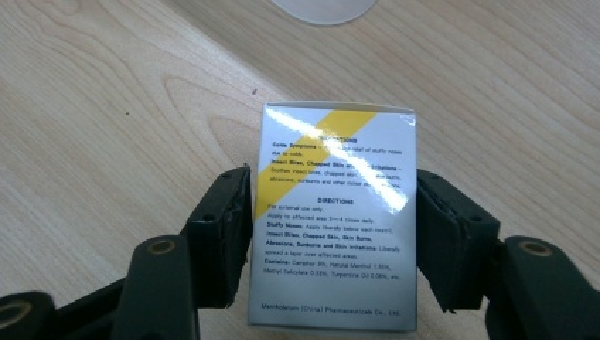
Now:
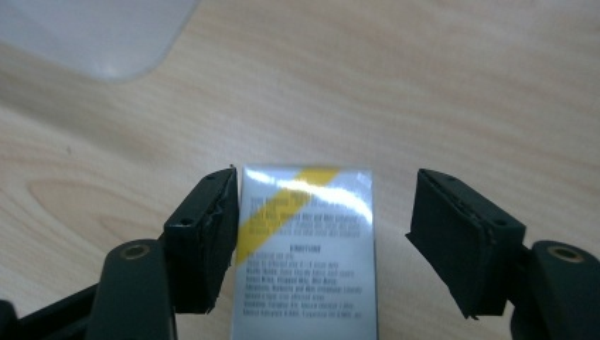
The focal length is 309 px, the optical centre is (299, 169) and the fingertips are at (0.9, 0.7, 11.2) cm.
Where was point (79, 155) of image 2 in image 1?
[261, 95]
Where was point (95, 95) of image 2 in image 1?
[289, 35]
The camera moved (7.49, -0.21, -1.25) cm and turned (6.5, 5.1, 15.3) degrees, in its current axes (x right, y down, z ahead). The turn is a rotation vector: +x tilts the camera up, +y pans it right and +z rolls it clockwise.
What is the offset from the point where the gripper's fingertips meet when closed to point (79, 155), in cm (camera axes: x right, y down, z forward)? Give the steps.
In image 1: (261, 95)
Lens distortion: small
Without the rotation = (261, 95) rotated by (-6.5, -5.1, -15.3) degrees = (220, 146)
Parallax in x = 220 − 79 = 141 px
Pixels from centre = 220 − 299 = -79 px
Depth = (focal length × move right − pixels from centre × move ahead) / parallax = (309 × 7.49 − (-79) × (-1.25)) / 141 = (2314.41 − 98.75) / 141 = 2215.66 / 141 = 15.7 cm
Right of the camera = (x − centre x) × depth / focal length = (79 − 299) × 15.7 / 309 = -11.2 cm
Down from the camera = (y − centre y) × depth / focal length = (155 − 169) × 15.7 / 309 = -0.7 cm
From the fingertips = (right, down, depth) − fingertips = (-11.2, -0.7, 15.7) − (0.9, 0.7, 11.2) = (-12.1, -1.4, 4.5) cm
Between the fingers? no
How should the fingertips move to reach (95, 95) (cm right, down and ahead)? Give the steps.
In image 1: (289, 35)
Lens distortion: small
Without the rotation = (289, 35) rotated by (-6.5, -5.1, -15.3) degrees = (233, 84)
Parallax in x = 233 − 95 = 138 px
Pixels from centre = 233 − 299 = -66 px
Depth = (focal length × move right − pixels from centre × move ahead) / parallax = (309 × 7.49 − (-66) × (-1.25)) / 138 = (2314.41 − 82.5) / 138 = 2231.91 / 138 = 16.2 cm
Right of the camera = (x − centre x) × depth / focal length = (95 − 299) × 16.2 / 309 = -10.7 cm
Down from the camera = (y − centre y) × depth / focal length = (95 − 169) × 16.2 / 309 = -3.9 cm
From the fingertips = (right, down, depth) − fingertips = (-10.7, -3.9, 16.2) − (0.9, 0.7, 11.2) = (-11.6, -4.6, 5.0) cm
Between the fingers? no
